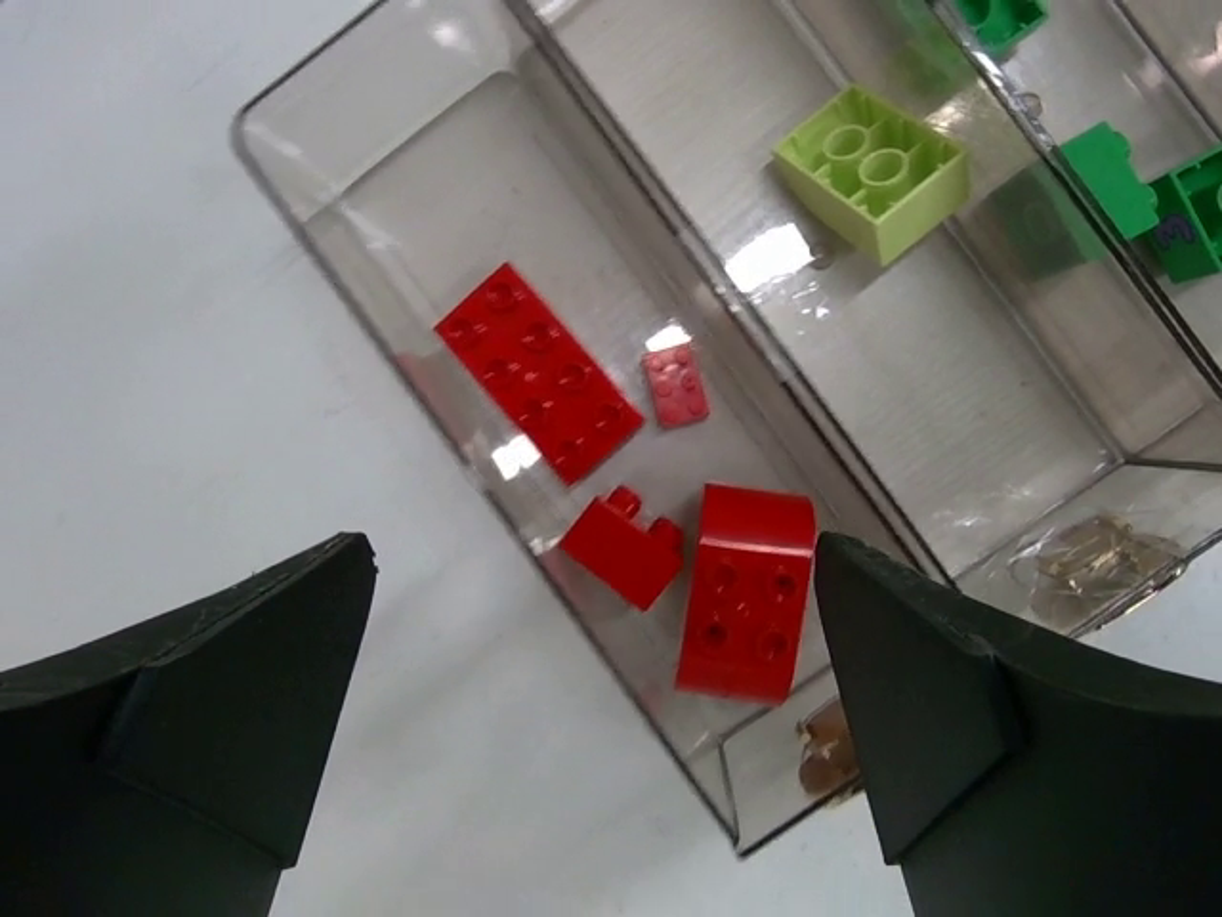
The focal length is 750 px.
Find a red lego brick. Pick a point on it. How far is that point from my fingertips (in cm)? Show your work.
Where the fingertips would meet: at (587, 550), depth ≈ 14.9 cm
Red lego brick: at (503, 333), depth ≈ 22.3 cm
Forward = object depth - fingertip depth = 22.3 - 14.9 = 7.4 cm
Right of the fingertips ≈ -2.8 cm
Down from the fingertips ≈ -5.7 cm
Total distance = √(forward² + right² + down²) = √(7.4² + (-2.8)² + (-5.7)²) = 9.8 cm
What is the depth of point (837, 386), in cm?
23.9
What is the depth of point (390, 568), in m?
0.251
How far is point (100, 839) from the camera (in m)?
0.073
